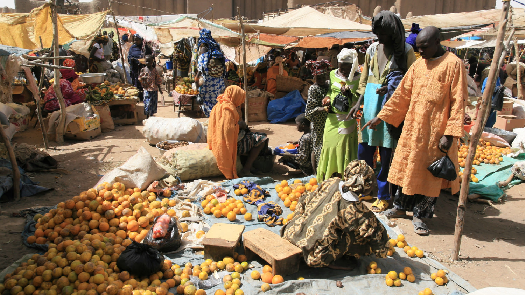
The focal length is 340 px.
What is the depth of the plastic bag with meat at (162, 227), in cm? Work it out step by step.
Edges: (164, 213), (157, 238)
Real span ≈ 24.2 cm
Span in the image = √((164 − 157)² + (238 − 213)²) = 26 px
Distance from the camera = focal length × real span ÷ span in the image = 340 × 24.2 ÷ 26 = 316.5 cm
